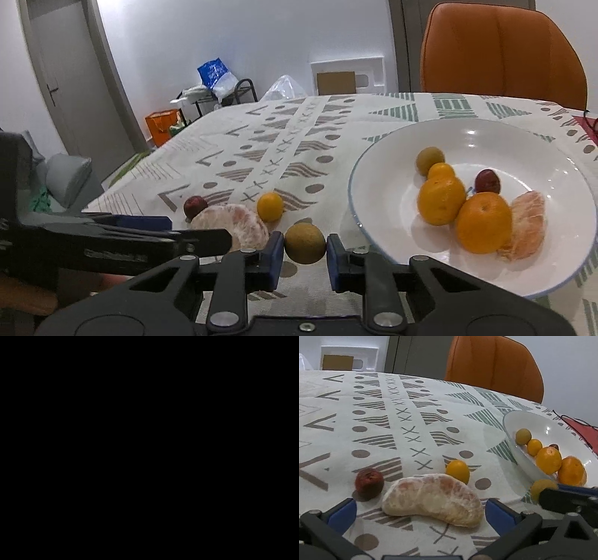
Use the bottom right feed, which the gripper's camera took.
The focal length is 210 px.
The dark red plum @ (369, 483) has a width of 2.5 centimetres.
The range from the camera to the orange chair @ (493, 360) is 70.3 centimetres.
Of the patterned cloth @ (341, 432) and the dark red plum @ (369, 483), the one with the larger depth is the patterned cloth.
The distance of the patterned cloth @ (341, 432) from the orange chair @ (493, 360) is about 68.6 centimetres.
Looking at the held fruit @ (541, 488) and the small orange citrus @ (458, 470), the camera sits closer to the held fruit.
